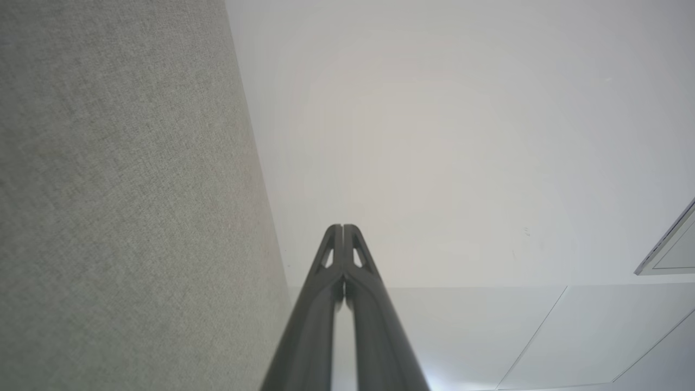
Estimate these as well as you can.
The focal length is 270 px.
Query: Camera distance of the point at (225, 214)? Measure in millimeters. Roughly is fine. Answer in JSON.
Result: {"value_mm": 274}
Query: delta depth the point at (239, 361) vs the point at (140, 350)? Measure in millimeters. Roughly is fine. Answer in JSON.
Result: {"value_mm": 129}
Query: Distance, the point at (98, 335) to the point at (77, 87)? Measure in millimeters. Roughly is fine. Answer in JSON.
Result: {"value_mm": 134}
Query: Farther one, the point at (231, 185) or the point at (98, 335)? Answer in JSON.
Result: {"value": "point at (231, 185)"}
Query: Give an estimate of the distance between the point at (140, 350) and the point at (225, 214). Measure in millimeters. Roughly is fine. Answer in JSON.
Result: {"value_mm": 133}
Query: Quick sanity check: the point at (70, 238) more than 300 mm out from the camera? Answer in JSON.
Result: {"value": false}
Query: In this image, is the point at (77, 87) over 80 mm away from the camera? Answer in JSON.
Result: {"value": true}
